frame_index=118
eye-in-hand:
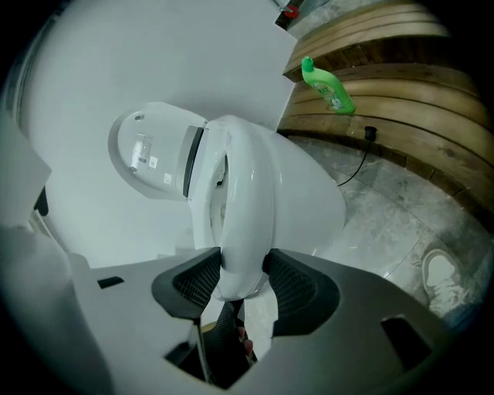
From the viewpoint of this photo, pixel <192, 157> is 40.9 centimetres away.
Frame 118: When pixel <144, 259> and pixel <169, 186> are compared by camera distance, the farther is pixel <144, 259>.
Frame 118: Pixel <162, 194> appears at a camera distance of 50.9 centimetres.
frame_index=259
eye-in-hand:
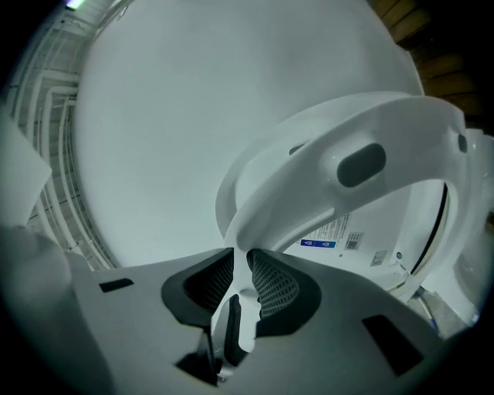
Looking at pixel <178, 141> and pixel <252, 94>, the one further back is pixel <178, 141>.
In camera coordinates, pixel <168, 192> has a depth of 34.4 centimetres.
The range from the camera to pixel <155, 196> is 35.9 centimetres.
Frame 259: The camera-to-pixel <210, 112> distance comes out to 25.4 centimetres.
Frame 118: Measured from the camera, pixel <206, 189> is 39.3 centimetres away.
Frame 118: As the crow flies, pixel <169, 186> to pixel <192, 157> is 22.6 centimetres.
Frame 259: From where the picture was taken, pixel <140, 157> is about 32.0 centimetres away.
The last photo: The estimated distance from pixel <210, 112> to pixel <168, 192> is 27.3 centimetres.
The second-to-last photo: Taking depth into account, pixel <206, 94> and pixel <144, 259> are 155.3 centimetres apart.
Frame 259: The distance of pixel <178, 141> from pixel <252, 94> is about 23.6 centimetres.
